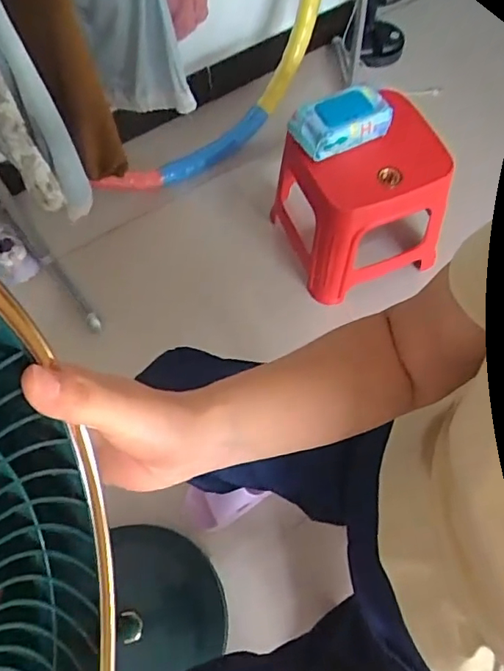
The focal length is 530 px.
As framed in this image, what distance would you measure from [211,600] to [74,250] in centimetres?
80.7

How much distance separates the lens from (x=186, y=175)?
134.1 centimetres

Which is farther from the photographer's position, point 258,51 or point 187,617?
point 258,51

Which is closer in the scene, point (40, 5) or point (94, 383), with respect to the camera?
point (94, 383)

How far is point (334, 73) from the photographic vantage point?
1446 mm

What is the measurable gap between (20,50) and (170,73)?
25.4 centimetres

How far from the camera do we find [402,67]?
1550 millimetres

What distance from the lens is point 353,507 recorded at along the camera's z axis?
2.021 feet

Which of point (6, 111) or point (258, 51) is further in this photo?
point (258, 51)

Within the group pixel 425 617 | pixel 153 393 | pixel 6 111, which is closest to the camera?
pixel 153 393

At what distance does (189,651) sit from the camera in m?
1.003

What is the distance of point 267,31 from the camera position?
54.05 inches

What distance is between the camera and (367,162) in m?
0.983

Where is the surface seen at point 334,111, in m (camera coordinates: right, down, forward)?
(0.150, -0.405, 0.962)

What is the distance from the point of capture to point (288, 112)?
1.401m

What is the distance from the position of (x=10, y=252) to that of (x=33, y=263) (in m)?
0.053

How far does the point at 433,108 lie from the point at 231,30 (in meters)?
0.574

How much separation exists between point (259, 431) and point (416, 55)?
1.582m

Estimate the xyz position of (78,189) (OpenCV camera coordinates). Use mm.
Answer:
(-285, -241, 875)

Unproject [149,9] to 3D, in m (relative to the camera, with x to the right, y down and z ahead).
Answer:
(-0.156, -0.497, 0.811)

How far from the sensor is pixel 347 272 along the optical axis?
1066mm

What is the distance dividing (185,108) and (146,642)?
0.964m

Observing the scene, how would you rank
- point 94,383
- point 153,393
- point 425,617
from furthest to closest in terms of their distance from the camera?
point 425,617
point 153,393
point 94,383
